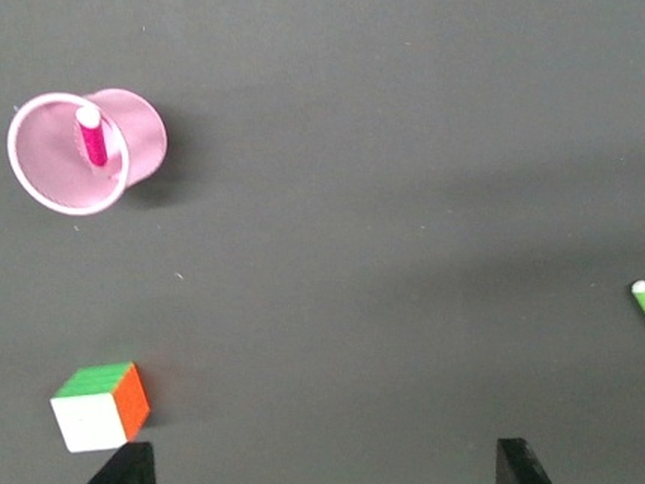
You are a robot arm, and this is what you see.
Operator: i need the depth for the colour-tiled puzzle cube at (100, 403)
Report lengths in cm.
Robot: 55.8
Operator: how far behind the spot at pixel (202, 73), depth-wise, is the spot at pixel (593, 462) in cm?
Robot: 8.6
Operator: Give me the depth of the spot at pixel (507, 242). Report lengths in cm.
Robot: 53.4
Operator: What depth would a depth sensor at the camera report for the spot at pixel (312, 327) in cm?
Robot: 57.8
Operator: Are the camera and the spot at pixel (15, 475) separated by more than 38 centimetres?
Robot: Yes
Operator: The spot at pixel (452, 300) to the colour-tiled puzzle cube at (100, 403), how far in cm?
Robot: 34.7
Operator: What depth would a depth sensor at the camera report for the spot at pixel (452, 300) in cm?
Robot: 55.7
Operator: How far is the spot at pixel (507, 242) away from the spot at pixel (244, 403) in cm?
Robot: 31.3
